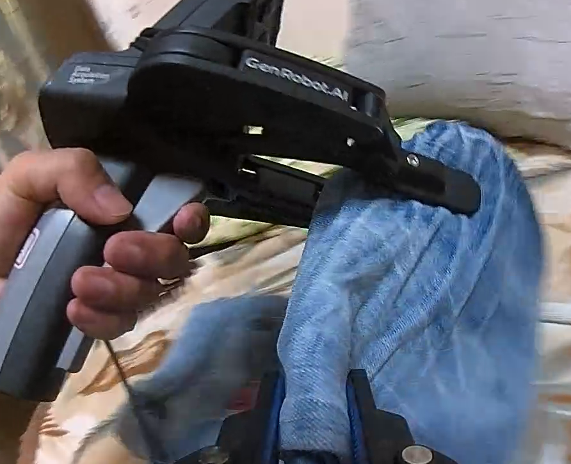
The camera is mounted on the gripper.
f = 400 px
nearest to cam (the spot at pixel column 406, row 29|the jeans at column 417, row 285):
the jeans at column 417, row 285
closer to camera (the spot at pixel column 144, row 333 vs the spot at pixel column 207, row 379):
the spot at pixel column 207, row 379
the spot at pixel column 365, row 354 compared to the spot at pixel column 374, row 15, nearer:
the spot at pixel column 365, row 354
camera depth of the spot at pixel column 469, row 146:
6.5 inches
